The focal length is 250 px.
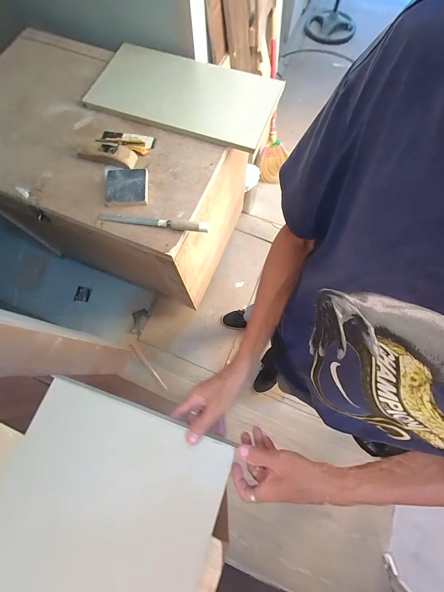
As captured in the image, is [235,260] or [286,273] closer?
[286,273]

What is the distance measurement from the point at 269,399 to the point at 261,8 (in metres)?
1.763

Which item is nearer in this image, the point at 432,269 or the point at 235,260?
the point at 432,269

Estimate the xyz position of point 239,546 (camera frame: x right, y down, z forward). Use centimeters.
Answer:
(8.5, 120.4, 120.1)

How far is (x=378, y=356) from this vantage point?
243mm

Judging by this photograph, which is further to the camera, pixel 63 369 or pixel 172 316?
pixel 172 316

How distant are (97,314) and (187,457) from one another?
134.6 centimetres

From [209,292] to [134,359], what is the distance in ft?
1.827

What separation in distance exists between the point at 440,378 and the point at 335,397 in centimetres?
15.2

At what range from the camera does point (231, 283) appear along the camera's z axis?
150.7cm

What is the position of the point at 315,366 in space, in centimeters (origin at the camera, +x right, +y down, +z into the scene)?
(13.5, 10.1, 36.1)

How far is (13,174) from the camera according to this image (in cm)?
72.9

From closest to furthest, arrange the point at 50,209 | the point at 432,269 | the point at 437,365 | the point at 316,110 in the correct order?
the point at 432,269, the point at 437,365, the point at 50,209, the point at 316,110

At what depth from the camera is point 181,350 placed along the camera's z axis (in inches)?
56.53

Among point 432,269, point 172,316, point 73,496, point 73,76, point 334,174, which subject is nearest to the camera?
point 432,269

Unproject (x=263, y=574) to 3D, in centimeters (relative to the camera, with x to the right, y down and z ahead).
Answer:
(19.7, 132.0, 118.2)

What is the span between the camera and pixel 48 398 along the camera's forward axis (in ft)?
1.288

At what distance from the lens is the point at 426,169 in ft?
0.511

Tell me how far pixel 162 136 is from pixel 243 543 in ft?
5.810

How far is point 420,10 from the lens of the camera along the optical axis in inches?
6.02

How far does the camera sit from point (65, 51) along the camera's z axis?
80.0cm

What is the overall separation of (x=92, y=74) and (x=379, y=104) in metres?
1.035

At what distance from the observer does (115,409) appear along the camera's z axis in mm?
395
